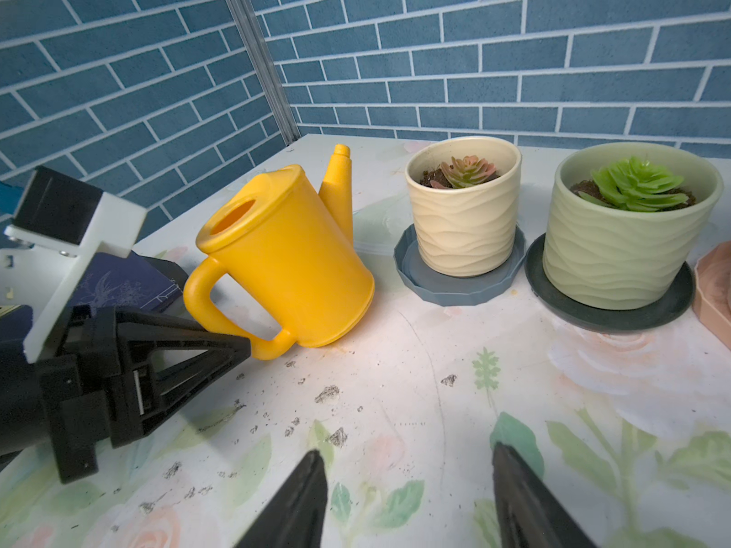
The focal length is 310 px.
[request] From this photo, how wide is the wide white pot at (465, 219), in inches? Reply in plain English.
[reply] Measured across, the wide white pot at (465, 219) comes to 3.7 in.
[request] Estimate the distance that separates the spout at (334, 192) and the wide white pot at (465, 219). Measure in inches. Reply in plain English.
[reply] The direct distance between the spout at (334, 192) and the wide white pot at (465, 219) works out to 4.6 in.
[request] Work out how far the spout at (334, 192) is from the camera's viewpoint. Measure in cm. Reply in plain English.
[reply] The camera sees the spout at (334, 192) at a depth of 27.1 cm.
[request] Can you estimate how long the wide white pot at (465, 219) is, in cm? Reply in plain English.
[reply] End to end, the wide white pot at (465, 219) spans about 13.3 cm.
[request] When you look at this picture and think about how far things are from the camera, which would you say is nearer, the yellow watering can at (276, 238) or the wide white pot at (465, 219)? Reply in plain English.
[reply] Of the yellow watering can at (276, 238) and the wide white pot at (465, 219), the one in front from the camera's view is the yellow watering can.
